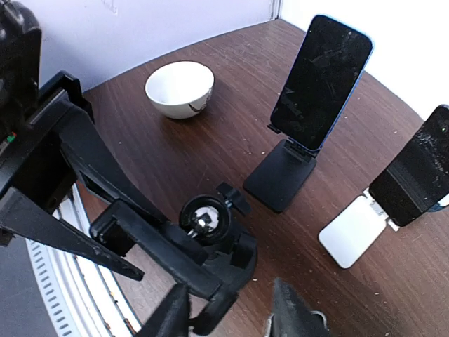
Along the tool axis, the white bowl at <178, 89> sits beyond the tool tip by 38 cm.
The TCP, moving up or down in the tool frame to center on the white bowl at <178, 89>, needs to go 5 cm up.
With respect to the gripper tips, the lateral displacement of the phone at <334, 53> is 11 cm right.
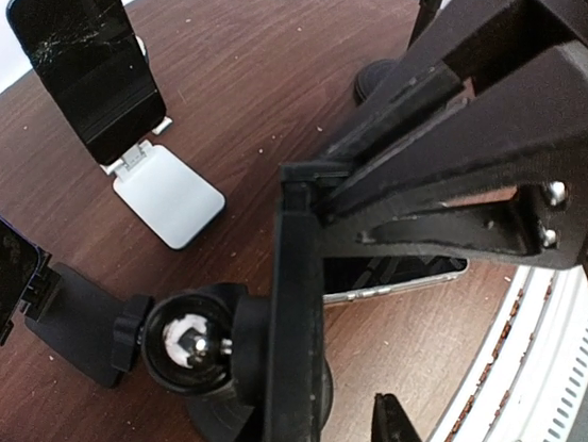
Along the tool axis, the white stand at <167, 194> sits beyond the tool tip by 23 cm.
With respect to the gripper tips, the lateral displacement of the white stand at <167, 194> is 15 cm left.
